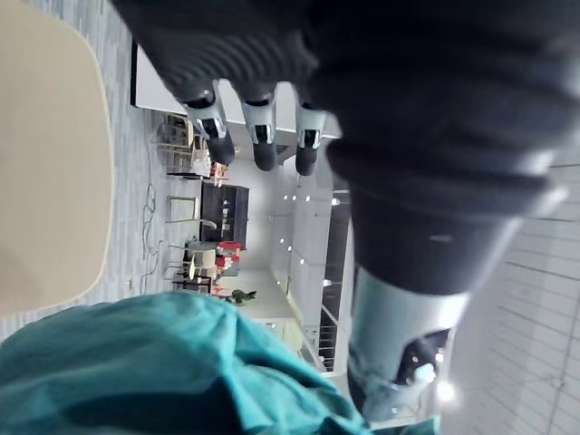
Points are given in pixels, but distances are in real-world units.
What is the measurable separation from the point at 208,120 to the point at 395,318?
0.376 feet

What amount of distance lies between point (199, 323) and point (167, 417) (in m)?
0.031

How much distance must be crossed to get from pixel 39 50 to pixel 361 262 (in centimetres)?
42.0

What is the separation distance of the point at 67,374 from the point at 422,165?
0.115 metres

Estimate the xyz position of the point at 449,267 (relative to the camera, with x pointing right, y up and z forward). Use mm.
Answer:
(36, -10, 64)

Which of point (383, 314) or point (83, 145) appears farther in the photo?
point (83, 145)

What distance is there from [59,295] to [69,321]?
303mm

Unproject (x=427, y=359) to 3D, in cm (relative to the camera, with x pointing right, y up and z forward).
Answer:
(3.9, -4.0, 8.3)

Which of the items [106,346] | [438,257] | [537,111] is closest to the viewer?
[537,111]

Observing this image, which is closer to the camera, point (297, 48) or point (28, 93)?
point (297, 48)

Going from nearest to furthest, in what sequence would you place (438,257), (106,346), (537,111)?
(537,111)
(438,257)
(106,346)

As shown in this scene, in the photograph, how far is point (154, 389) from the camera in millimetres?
79

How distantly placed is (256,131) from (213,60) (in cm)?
9.3

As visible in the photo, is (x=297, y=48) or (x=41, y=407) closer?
(x=297, y=48)

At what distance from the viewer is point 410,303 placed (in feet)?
0.237

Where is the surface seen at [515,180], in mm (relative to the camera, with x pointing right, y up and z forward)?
(40, 9, 50)

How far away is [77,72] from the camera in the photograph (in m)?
0.318

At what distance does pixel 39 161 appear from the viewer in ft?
1.047

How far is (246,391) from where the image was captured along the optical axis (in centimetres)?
8.4

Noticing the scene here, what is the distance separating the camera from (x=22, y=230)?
319mm

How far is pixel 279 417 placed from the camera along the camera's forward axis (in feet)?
0.277

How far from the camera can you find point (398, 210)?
60 mm

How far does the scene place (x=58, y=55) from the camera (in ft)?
0.997
